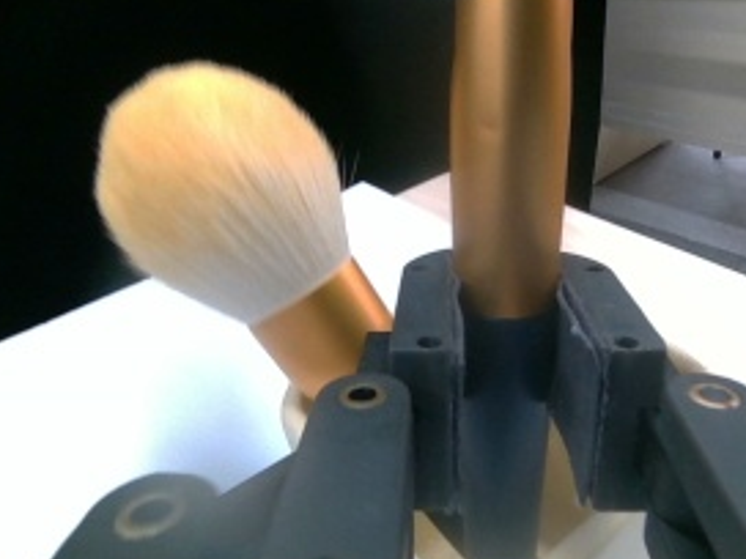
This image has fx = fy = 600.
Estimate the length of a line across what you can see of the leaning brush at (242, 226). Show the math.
Physical size ≈ 4.1 cm
Edge pixels: (191, 294), (315, 130)
Size in pixels = √((315 - 191)² + (294 - 130)²) = 206 px
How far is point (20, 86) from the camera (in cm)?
52.3
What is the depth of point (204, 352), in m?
0.335
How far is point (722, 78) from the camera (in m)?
1.318
